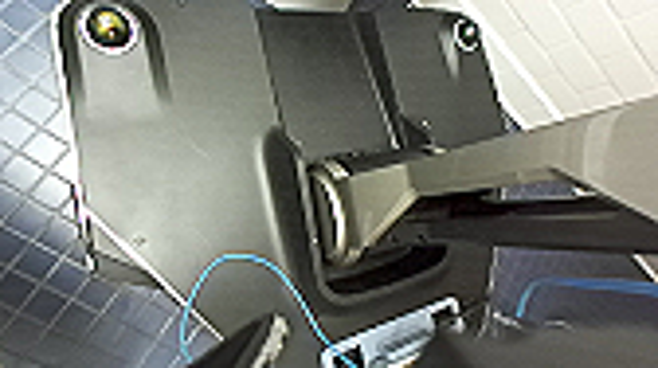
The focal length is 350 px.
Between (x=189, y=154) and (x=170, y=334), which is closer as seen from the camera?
(x=189, y=154)

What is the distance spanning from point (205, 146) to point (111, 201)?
4.43 inches

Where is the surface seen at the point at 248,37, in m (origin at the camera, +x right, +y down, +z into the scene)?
(-0.099, -0.205, 0.458)

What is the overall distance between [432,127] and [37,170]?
2.158 ft

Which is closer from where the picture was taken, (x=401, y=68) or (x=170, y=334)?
(x=401, y=68)

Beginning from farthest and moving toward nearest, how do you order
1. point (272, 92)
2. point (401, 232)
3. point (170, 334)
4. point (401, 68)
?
point (170, 334) → point (401, 68) → point (272, 92) → point (401, 232)

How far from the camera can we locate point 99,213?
0.35 meters

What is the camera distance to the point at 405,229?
0.32 metres

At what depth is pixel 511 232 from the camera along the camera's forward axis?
0.793 feet

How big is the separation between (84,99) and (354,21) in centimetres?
41.7

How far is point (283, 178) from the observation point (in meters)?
0.41

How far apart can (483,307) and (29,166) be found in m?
0.76

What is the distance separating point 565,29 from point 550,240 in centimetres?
78.4

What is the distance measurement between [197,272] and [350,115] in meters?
0.31

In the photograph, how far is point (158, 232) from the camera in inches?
14.59

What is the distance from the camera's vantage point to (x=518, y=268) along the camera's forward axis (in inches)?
40.66

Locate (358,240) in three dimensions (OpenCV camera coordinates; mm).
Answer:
(34, 47, 352)

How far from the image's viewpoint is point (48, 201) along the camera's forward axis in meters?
0.59

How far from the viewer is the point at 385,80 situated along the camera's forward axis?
547 mm

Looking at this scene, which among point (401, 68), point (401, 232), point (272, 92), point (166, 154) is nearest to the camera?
point (401, 232)

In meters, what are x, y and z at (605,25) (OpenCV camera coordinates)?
(0.580, -0.349, 0.720)

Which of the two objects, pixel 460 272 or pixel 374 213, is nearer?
pixel 374 213

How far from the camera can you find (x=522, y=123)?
1.06 meters
